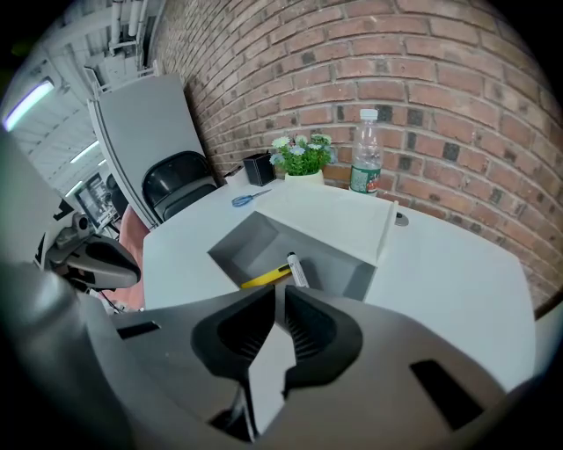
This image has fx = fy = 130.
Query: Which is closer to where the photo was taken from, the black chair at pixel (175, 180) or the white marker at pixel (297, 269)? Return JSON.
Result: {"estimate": "white marker"}
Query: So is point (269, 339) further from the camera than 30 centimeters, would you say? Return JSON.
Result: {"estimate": false}
